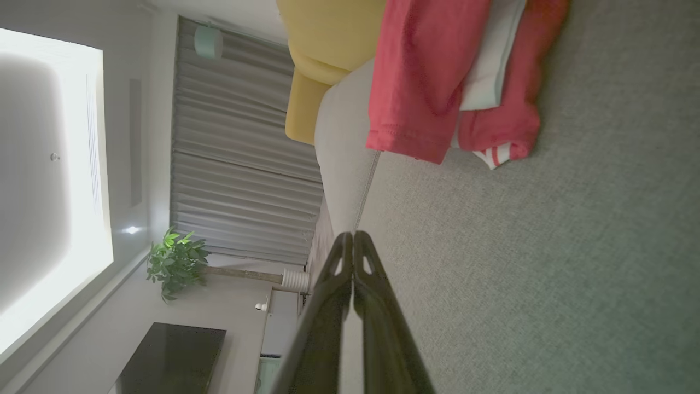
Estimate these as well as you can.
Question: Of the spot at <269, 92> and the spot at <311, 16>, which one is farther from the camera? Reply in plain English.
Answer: The spot at <269, 92> is deeper.

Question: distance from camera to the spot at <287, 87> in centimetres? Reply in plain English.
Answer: 334 cm or so.

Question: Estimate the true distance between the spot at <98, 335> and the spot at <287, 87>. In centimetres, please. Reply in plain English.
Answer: It's about 331 cm.

